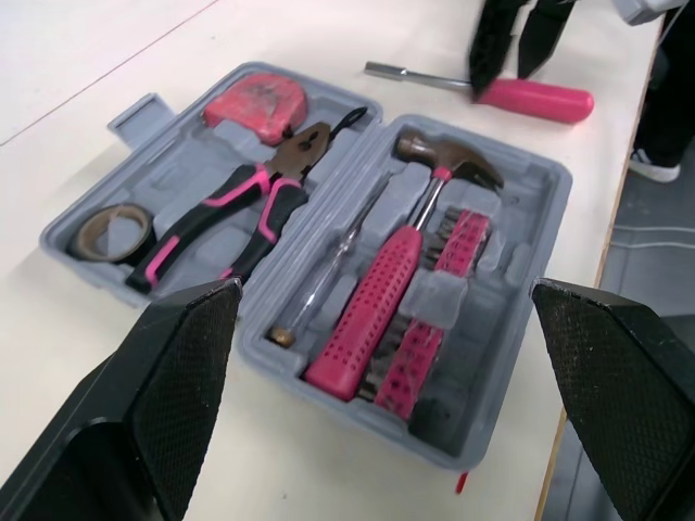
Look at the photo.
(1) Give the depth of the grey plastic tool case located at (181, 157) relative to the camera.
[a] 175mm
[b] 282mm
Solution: b
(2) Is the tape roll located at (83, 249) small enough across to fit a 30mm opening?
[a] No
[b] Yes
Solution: a
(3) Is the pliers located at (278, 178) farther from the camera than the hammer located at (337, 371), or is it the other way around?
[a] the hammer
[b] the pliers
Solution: b
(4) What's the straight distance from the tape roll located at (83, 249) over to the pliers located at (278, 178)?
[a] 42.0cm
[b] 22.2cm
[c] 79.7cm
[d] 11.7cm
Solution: d
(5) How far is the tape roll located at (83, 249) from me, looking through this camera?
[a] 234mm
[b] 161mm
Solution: a
